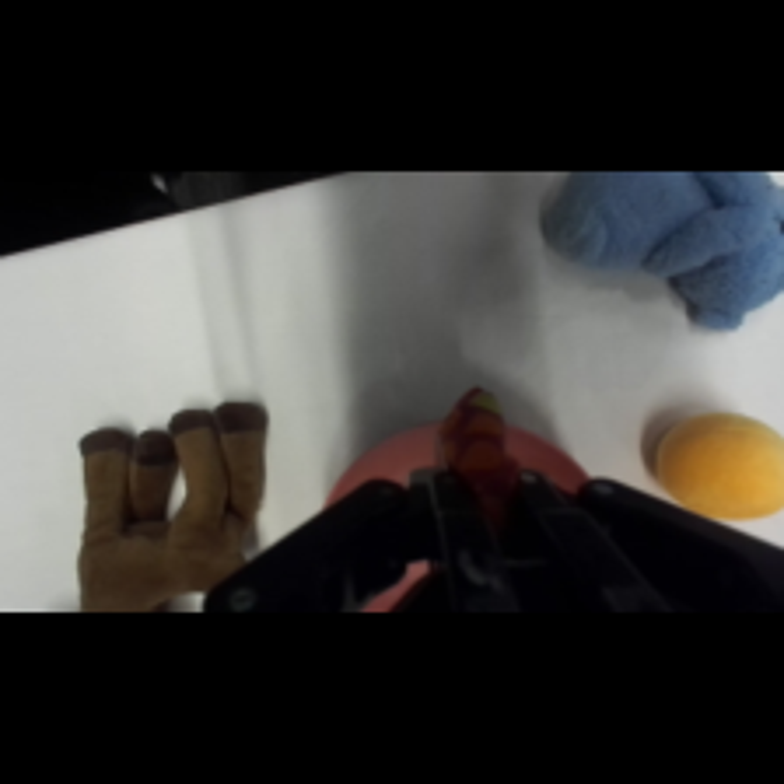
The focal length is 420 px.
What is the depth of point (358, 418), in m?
0.30
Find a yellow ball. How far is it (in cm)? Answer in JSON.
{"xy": [722, 467], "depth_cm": 23.4}
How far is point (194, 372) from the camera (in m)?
0.30
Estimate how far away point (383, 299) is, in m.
0.29
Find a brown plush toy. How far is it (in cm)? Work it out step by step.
Position in the image: (131, 558)
Endpoints: (89, 507), (257, 507)
Span in the image = 257 − 89 = 168 px
Actual span ≈ 10.5 cm
Depth = focal length × actual span / span in the image = 420 × 10.5 / 168 = 26.2 cm
